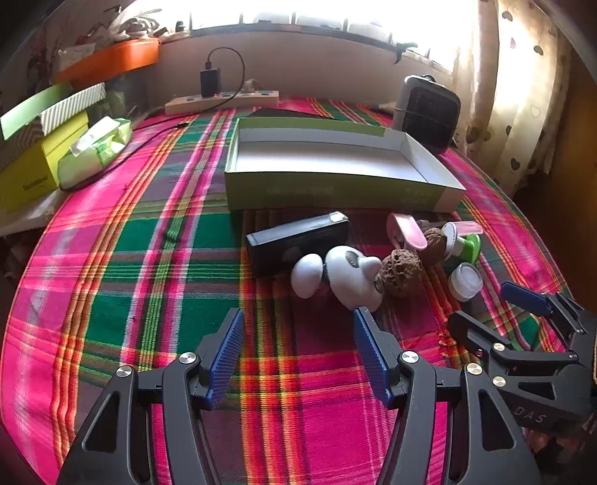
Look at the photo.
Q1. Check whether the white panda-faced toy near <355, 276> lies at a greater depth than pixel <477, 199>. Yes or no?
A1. No.

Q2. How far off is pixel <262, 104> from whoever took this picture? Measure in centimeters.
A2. About 40.2 centimeters.

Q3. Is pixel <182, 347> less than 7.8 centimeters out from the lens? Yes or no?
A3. No.

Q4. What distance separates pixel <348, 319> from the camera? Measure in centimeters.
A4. About 13.2 centimeters.

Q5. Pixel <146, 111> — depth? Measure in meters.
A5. About 0.420 meters.

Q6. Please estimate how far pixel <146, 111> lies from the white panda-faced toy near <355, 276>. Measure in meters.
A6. About 0.651 meters.

